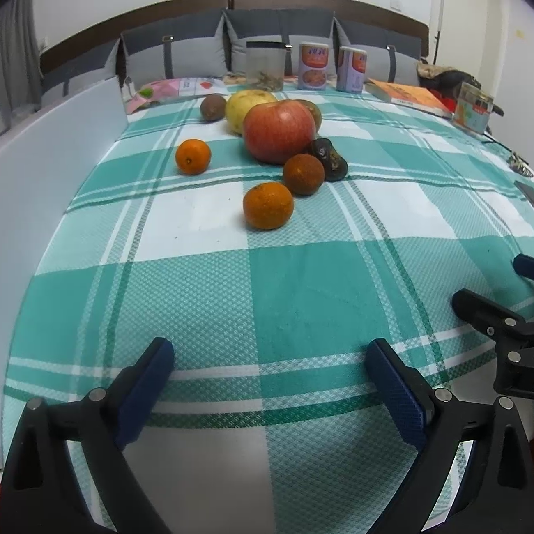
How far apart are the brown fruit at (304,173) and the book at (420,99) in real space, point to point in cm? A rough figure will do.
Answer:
59
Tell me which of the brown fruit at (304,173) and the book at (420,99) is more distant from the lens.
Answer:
book
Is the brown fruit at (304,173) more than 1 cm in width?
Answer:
yes
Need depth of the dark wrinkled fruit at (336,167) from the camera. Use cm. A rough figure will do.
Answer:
19
